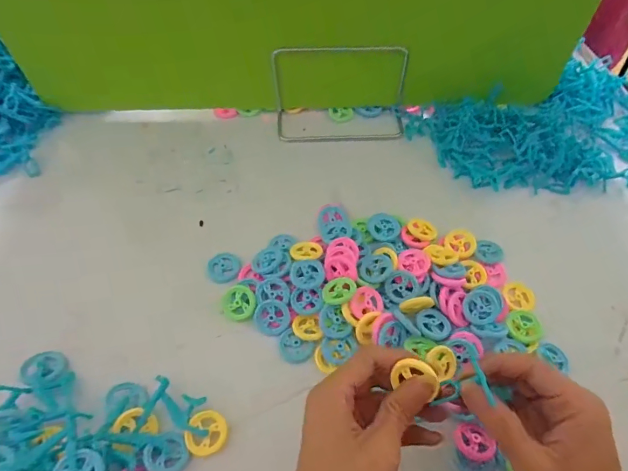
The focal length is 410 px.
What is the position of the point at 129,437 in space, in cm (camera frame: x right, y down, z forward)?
(-12.7, 13.9, 29.6)

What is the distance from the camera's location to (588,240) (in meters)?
0.404

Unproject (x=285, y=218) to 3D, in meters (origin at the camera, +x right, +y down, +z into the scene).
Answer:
(-0.030, -0.018, 0.442)

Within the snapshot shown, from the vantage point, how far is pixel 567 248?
401mm

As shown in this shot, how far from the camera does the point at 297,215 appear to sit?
0.444 meters

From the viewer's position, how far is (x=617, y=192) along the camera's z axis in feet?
1.428

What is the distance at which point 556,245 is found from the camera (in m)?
0.404

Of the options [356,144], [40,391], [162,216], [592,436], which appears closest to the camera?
[592,436]

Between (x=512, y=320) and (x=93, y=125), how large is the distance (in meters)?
0.482

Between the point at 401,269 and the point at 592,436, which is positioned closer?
the point at 592,436

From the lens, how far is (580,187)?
432 mm

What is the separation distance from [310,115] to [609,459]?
431 millimetres

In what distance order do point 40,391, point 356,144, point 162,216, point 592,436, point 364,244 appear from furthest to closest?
point 356,144, point 162,216, point 364,244, point 40,391, point 592,436

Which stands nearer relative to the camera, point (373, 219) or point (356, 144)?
point (373, 219)

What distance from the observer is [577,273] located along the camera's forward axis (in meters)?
0.386

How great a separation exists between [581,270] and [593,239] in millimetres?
42

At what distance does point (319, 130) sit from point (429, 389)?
34.5 centimetres

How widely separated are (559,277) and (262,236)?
11.62 inches

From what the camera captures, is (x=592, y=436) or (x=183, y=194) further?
(x=183, y=194)

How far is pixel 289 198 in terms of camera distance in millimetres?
460

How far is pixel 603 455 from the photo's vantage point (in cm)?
21.9

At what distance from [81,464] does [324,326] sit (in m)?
0.184

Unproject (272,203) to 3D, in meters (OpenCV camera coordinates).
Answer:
(-0.044, -0.035, 0.452)
